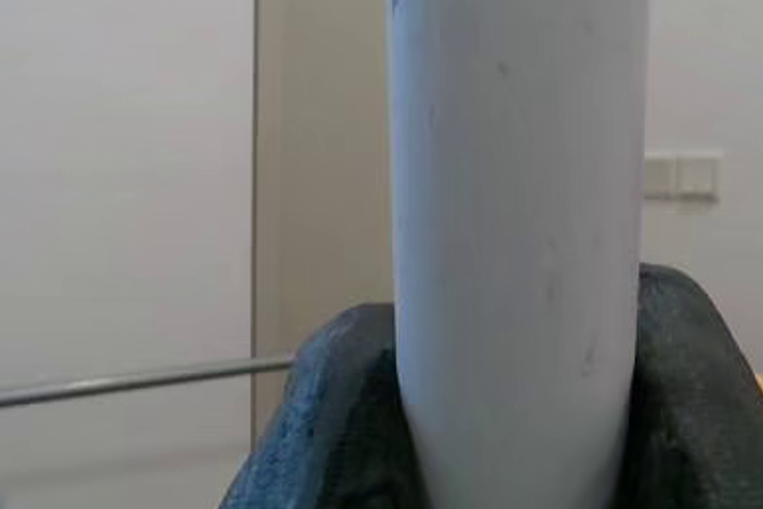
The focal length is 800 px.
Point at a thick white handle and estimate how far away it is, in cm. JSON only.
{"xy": [517, 170], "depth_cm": 6.2}
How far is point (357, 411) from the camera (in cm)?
6.8
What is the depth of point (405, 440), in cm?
7.0
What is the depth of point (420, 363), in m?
0.07
